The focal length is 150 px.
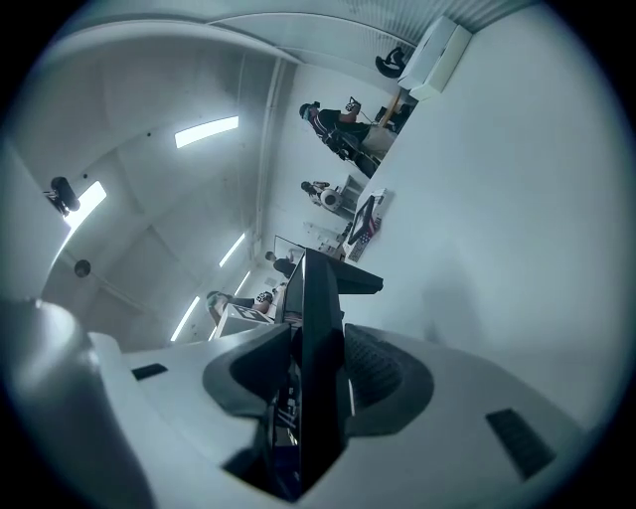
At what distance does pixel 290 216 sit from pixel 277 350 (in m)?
4.719

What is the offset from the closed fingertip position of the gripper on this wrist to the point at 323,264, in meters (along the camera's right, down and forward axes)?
(0.012, -0.043, 0.019)

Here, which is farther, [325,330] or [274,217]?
[274,217]

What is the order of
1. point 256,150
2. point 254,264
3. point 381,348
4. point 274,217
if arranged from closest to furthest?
point 381,348 → point 256,150 → point 274,217 → point 254,264

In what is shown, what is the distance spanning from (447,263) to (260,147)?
12.718 ft

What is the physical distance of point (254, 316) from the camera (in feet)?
0.722

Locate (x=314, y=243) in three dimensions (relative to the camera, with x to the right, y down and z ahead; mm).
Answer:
(-116, -319, 4929)

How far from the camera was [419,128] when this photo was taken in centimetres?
37.0

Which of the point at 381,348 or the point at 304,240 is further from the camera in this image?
the point at 304,240

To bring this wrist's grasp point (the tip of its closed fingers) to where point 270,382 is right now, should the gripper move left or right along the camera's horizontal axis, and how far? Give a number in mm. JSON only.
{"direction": "left", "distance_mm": 22}

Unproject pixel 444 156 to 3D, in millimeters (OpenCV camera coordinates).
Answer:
(261, -199, 223)

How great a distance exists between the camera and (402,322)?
7.72 inches

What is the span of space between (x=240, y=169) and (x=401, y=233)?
3765 millimetres

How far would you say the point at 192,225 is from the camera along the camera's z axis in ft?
9.167

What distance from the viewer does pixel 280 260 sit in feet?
11.048

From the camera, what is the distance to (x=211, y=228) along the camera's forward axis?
3396 millimetres

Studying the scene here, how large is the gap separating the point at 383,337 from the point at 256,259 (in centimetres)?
646.3

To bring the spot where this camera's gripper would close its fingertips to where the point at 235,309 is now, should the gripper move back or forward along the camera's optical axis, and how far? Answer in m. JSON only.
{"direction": "forward", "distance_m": 0.102}

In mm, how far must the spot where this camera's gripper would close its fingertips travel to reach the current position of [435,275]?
183

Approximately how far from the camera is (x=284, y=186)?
3.881m

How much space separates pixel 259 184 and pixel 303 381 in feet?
14.086

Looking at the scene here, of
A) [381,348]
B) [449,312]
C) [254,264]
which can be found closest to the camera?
[381,348]

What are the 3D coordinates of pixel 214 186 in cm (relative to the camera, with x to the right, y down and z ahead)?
(-233.5, -149.3, 283.0)

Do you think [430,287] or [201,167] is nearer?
[430,287]

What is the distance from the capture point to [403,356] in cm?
5.3

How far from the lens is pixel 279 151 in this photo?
321.4 cm

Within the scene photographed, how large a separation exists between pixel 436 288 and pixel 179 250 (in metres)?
4.217
